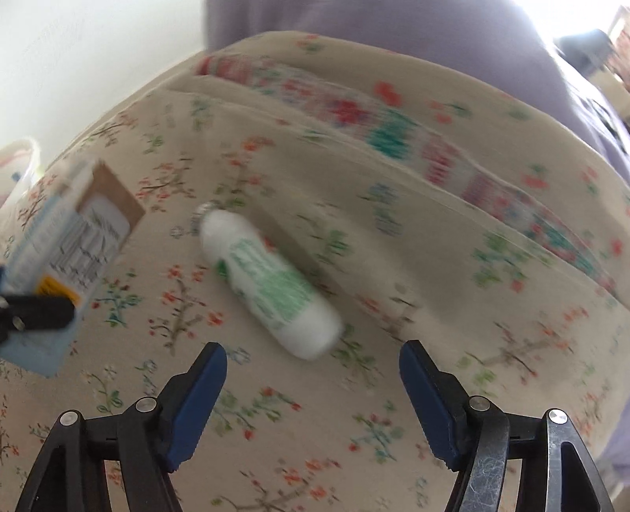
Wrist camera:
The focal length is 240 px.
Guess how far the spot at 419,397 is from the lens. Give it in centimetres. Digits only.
8.1
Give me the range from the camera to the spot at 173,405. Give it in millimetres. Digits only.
62
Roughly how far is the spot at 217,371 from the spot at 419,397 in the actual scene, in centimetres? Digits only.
8.1
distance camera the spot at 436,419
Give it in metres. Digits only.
0.065
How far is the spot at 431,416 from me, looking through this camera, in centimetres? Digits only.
6.9
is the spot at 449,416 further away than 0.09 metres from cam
No.
